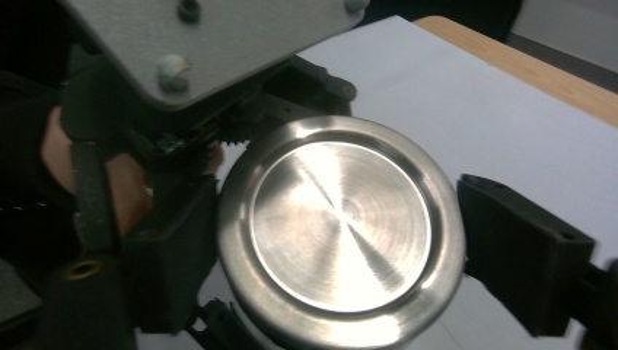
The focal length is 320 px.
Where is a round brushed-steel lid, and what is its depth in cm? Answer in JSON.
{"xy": [341, 231], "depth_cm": 7.6}
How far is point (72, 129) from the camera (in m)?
0.089
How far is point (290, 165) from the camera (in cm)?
8.3
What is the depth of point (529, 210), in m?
0.072
